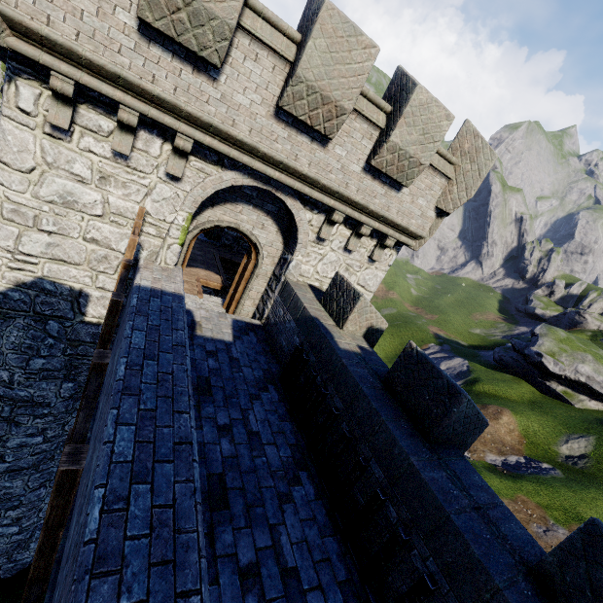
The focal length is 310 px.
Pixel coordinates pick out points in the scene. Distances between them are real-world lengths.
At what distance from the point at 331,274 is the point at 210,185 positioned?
4.27m

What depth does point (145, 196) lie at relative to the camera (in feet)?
22.2

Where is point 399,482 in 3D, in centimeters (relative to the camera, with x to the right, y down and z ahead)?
(136, 251, 433)

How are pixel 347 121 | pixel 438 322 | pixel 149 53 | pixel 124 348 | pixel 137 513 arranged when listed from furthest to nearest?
1. pixel 438 322
2. pixel 347 121
3. pixel 149 53
4. pixel 124 348
5. pixel 137 513

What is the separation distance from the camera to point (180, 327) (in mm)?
5633

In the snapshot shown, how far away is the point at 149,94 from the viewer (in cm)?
556

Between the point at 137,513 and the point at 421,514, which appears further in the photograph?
the point at 421,514

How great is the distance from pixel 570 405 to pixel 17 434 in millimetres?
46809

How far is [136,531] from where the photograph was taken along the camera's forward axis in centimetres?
274

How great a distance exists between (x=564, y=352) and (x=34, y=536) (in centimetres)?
4765

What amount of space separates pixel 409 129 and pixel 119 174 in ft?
20.9

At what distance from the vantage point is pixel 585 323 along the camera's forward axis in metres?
53.5

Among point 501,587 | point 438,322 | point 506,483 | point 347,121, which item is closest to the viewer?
point 501,587

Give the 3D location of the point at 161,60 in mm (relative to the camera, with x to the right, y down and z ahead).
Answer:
(-2427, -4196, 5391)

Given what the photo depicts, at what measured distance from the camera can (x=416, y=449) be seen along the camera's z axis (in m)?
4.48

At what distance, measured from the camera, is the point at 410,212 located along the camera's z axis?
8.77 metres

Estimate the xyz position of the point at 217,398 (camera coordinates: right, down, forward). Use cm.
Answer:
(-161, 185, 599)

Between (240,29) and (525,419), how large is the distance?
3908 centimetres

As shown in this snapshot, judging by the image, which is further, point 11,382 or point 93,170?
point 11,382

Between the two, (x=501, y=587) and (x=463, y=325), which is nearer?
(x=501, y=587)

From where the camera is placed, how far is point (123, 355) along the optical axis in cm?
444

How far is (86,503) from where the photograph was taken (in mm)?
3105

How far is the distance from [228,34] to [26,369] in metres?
8.46
